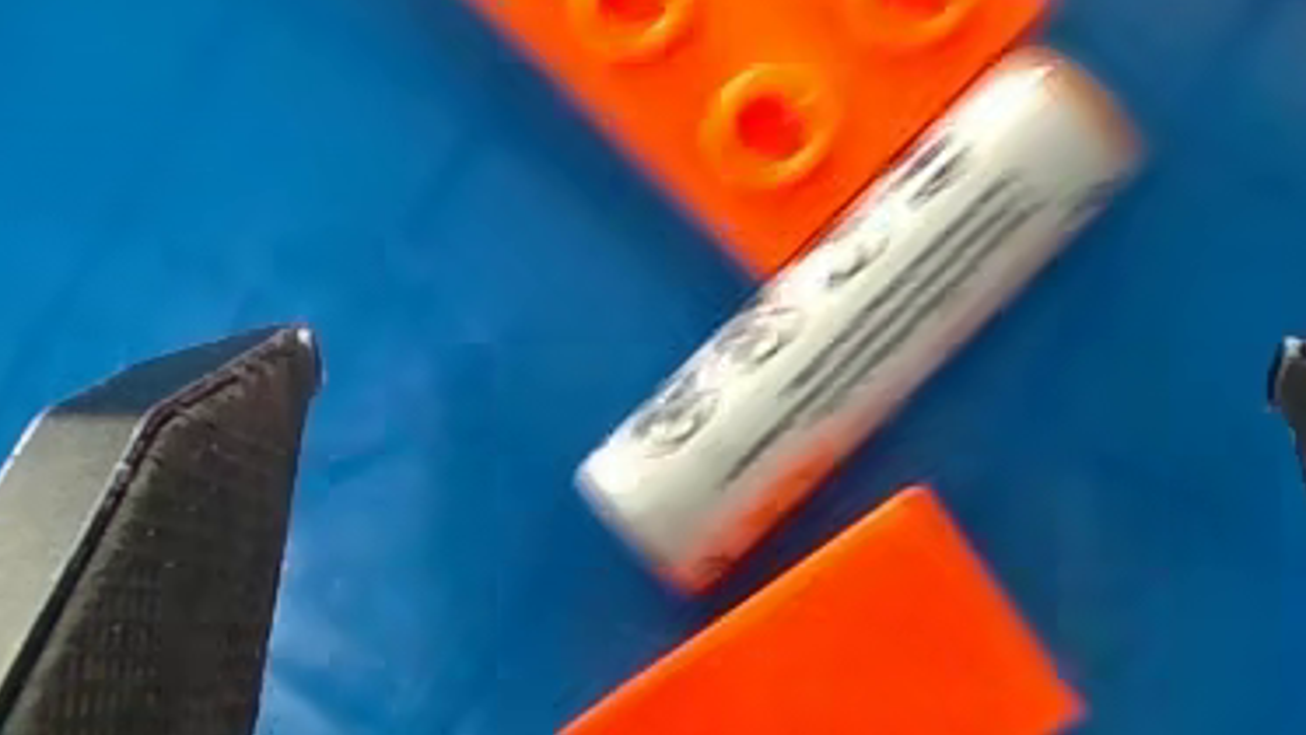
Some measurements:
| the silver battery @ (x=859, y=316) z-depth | 111 millimeters |
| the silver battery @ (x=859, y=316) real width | 14 millimeters |
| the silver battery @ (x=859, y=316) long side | 53 millimeters |
